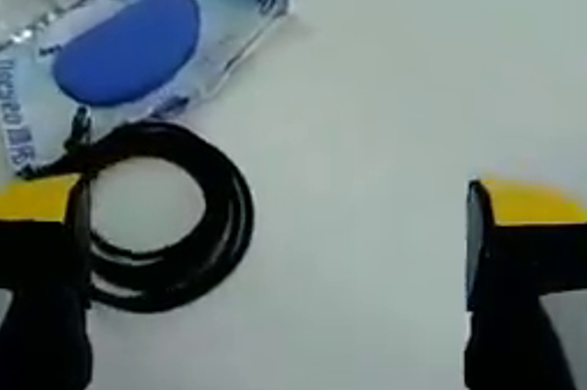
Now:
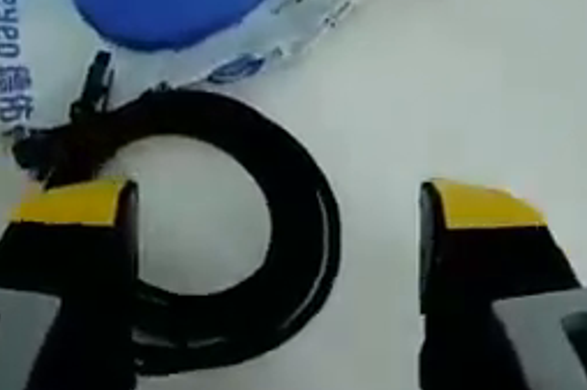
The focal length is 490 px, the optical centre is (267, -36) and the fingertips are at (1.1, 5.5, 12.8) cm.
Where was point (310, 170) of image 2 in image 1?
[227, 165]
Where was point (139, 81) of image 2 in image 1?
[108, 124]
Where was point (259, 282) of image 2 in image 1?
[198, 238]
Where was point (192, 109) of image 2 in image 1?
[146, 136]
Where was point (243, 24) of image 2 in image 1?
[174, 79]
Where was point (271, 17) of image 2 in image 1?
[190, 72]
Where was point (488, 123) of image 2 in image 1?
[345, 119]
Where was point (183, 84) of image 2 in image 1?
[138, 120]
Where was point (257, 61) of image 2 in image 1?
[184, 99]
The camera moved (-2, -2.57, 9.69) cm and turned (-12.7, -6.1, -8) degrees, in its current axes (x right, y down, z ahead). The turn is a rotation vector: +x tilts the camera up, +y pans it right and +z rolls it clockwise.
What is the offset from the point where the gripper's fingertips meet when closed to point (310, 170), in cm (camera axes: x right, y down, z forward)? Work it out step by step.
Match in image 1: (227, 165)
Lens distortion: large, but it mostly cancels out here
Corrected for the turn = (227, 165) rotated by (12.7, 6.1, 8) degrees = (262, 43)
Shift in y = 43 - 170 = -127 px
Pixels from centre = 43 - (-36) = 79 px
Depth = (focal length * move down - pixels from centre * move ahead) / shift = (490 * (-2.57) - 79 * 9.69) / (-127) = (-1259.3 - 765.51) / (-127) = -2024.81 / (-127) = 15.9 cm
Right of the camera ~ 1.5 cm
Down from the camera ~ 7.2 cm
Offset = (right, down, depth) - fingertips = (1.5, 7.2, 15.9) - (1.1, 5.5, 12.8) = (0.4, 1.7, 3.1) cm
Is that point where the fingertips would close? no
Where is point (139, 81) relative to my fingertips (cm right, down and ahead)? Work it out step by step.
Match in image 1: (108, 124)
Lens distortion: too large to triangulate
Depth by eye ~ 18.6 cm
Right of the camera ~ -5.1 cm
Down from the camera ~ 4.7 cm
Offset = (right, down, depth) - fingertips = (-5.1, 4.7, 18.6) - (1.1, 5.5, 12.8) = (-6.2, -0.8, 5.8) cm
Is that point where the fingertips would close? no
